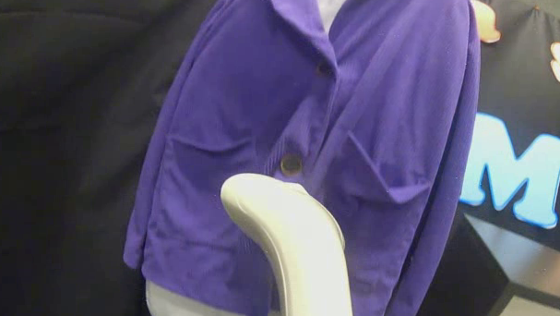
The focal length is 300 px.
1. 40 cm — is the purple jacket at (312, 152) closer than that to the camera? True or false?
True
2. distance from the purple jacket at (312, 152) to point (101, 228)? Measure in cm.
79.3 cm
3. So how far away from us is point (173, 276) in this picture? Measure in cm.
34.7 cm
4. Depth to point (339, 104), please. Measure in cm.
29.4 cm
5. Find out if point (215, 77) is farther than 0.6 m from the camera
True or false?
False
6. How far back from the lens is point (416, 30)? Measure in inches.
11.4 in
